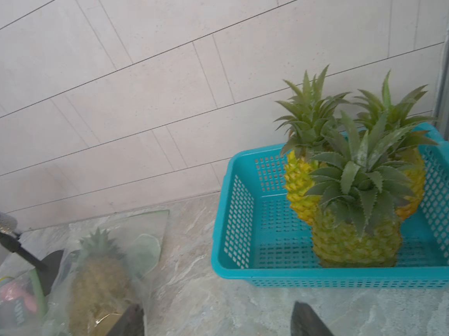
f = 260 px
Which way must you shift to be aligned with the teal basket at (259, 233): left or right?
Right

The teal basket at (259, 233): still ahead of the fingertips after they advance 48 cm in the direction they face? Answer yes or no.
No

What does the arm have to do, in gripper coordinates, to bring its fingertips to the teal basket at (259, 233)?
8.1 cm to the right / 26.1 cm down / 35.2 cm forward

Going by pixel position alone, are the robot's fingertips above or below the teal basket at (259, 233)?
Below

